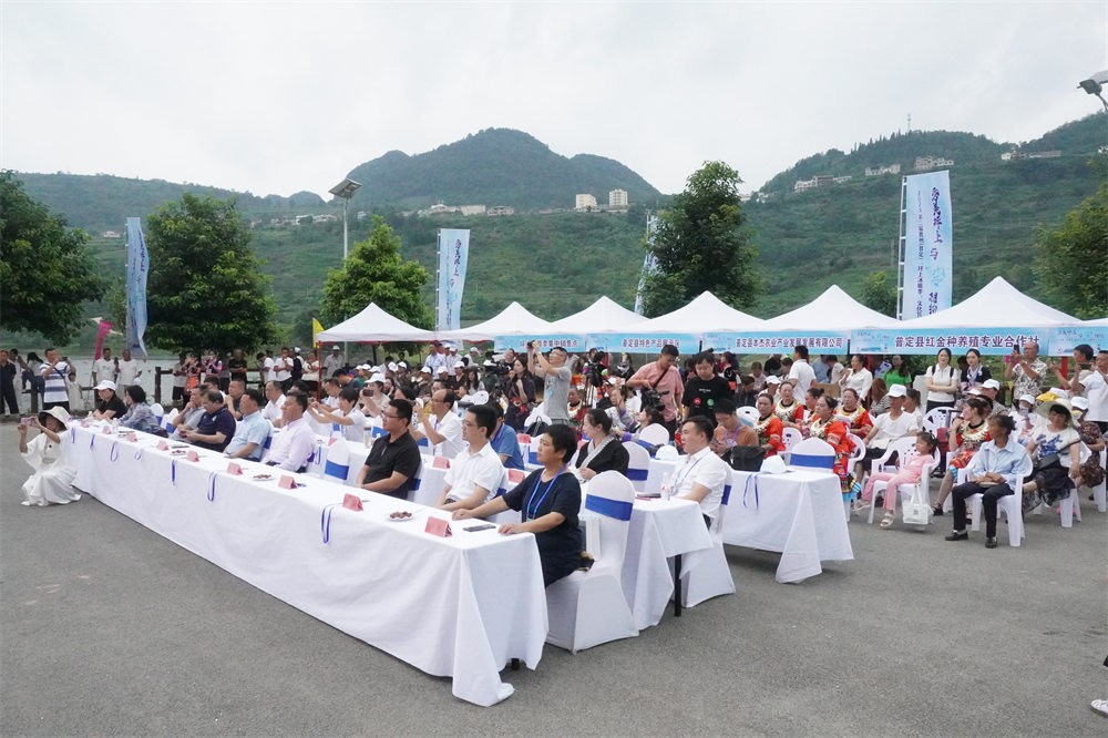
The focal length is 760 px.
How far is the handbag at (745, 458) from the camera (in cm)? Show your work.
Edges: (724, 456), (764, 458)
Actual span ≈ 30.1 cm
Span in the image = √((764 − 724)² + (458 − 456)²) = 40 px
Depth = focal length × actual span ÷ span in the image = 760 × 30.1 ÷ 40 = 571.9 cm
